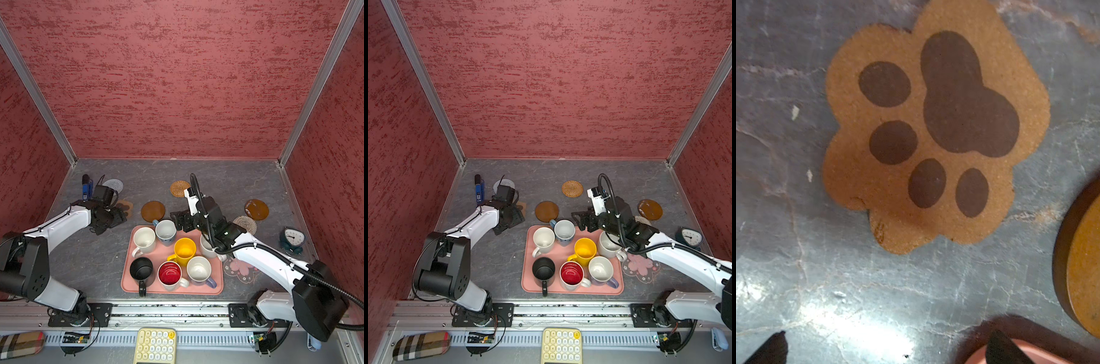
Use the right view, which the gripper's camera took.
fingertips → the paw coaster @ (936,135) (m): 0.099
